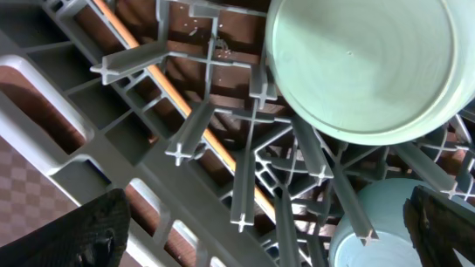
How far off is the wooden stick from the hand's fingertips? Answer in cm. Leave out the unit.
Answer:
15.0
